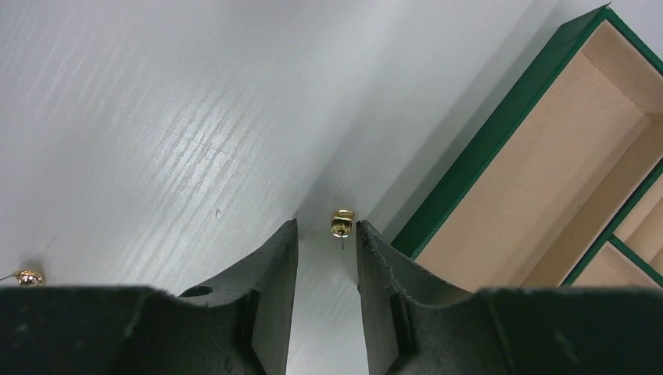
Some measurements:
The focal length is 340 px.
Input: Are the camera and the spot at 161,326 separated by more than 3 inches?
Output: No.
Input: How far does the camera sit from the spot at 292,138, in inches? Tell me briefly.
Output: It's about 5.8 inches away.
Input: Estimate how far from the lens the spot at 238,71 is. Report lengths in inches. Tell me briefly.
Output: Its depth is about 5.6 inches.
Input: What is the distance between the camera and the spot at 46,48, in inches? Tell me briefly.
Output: Roughly 5.3 inches from the viewpoint.
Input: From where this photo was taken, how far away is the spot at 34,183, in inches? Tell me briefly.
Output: Its depth is about 5.5 inches.
